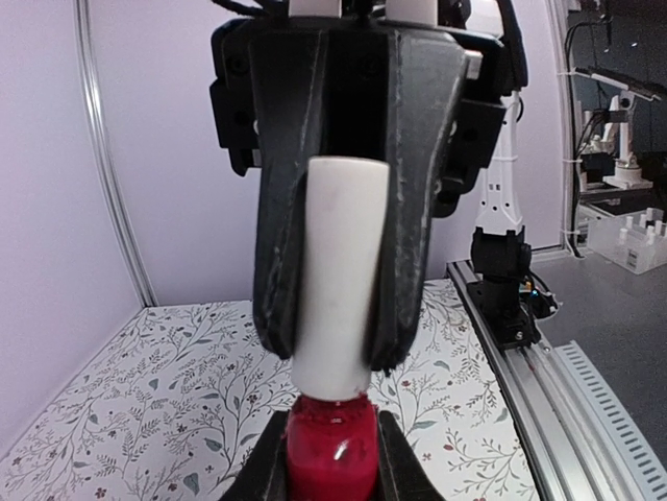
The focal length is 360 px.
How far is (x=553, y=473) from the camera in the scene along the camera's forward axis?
24.9cm

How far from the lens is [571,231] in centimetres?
66.3

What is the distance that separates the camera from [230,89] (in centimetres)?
10.4

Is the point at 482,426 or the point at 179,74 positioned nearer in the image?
the point at 482,426

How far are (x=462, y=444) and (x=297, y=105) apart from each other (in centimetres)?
37.1

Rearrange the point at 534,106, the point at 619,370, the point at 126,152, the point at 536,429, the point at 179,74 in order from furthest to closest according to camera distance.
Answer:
the point at 126,152
the point at 179,74
the point at 534,106
the point at 619,370
the point at 536,429

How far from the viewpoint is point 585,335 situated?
41.8cm

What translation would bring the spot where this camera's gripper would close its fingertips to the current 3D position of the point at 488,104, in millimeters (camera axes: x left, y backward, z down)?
(-51, -8, -98)

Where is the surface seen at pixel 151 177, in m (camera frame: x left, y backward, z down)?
(0.405, -0.731, -0.154)

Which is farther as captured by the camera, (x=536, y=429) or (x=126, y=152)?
(x=126, y=152)

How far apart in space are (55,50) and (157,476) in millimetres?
831

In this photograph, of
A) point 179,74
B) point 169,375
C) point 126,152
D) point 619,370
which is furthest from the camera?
point 126,152

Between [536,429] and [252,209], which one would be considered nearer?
[536,429]

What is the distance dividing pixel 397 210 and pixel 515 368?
1.449 ft

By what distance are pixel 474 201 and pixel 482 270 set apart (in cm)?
25.9

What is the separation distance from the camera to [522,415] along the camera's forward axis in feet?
1.08

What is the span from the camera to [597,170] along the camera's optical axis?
1055mm

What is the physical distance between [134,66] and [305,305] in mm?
835

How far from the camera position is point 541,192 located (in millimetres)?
663

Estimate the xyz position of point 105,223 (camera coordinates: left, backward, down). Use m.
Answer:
(0.527, -0.723, -0.052)

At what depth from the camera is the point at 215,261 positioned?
0.78m

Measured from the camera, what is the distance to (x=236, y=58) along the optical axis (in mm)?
95

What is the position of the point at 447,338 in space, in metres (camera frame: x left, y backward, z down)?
(-0.176, -0.501, 0.138)

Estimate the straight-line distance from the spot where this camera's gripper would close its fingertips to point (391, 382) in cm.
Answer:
37.4

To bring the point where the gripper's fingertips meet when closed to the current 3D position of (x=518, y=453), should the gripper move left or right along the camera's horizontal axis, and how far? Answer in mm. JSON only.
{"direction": "right", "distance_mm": 191}

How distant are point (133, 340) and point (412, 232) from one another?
0.73 m

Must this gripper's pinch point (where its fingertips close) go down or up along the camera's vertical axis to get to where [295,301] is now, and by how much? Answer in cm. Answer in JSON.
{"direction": "up", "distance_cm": 4.2}
